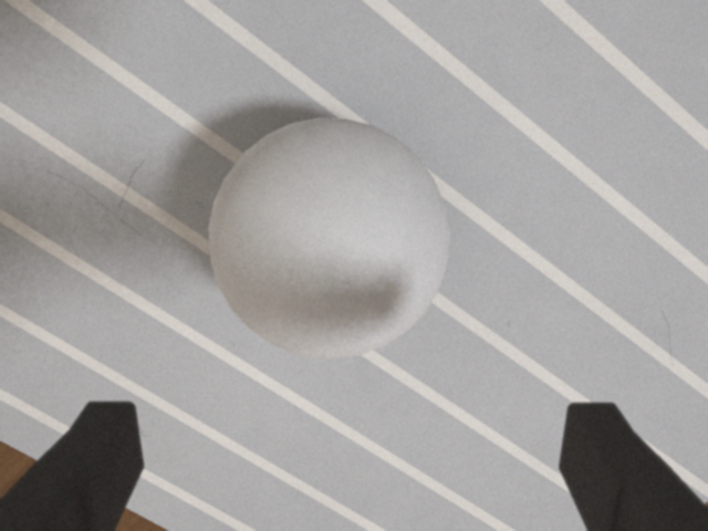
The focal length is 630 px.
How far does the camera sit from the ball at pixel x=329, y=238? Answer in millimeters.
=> 144 mm.
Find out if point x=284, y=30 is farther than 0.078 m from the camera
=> Yes.
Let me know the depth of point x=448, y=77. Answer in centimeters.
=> 19.4 cm.
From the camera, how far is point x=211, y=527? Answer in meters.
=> 0.257 m.
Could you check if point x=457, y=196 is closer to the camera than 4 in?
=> No.
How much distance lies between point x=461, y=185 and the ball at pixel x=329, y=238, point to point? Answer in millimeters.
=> 77 mm.
